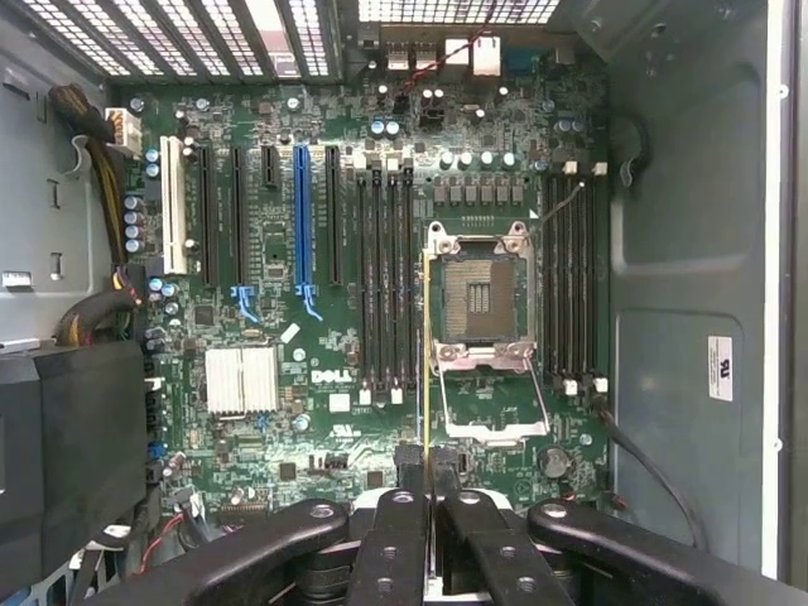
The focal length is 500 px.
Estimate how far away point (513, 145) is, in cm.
33.5
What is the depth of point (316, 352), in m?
0.332
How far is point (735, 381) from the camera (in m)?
0.227
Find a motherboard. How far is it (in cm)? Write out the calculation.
Pixel: (374, 255)
Opposite edges: (149, 301), (606, 276)
Size in the image = √((606 − 149)² + (301 − 276)²) = 458 px
Physical size ≈ 30.4 cm
Depth = focal length × physical size / size in the image = 500 × 30.4 / 458 = 33.2 cm
